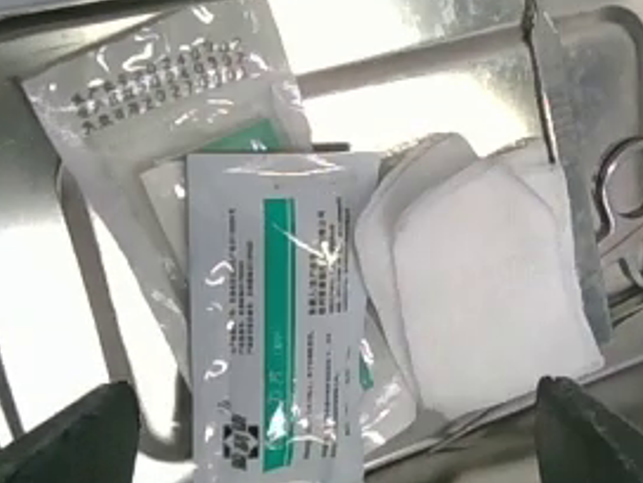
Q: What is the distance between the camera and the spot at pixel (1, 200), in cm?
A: Seen from the camera, the spot at pixel (1, 200) lies at a depth of 21.8 cm.
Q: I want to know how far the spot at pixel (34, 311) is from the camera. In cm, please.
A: Seen from the camera, the spot at pixel (34, 311) lies at a depth of 22.7 cm.
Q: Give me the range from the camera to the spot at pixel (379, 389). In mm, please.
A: The distance from the camera to the spot at pixel (379, 389) is 252 mm.
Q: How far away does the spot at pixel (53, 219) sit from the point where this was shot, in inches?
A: Seen from the camera, the spot at pixel (53, 219) lies at a depth of 8.8 in.
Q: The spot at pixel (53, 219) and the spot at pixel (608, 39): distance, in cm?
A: The direct distance between the spot at pixel (53, 219) and the spot at pixel (608, 39) works out to 16.2 cm.
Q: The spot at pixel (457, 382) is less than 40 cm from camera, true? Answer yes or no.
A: Yes.
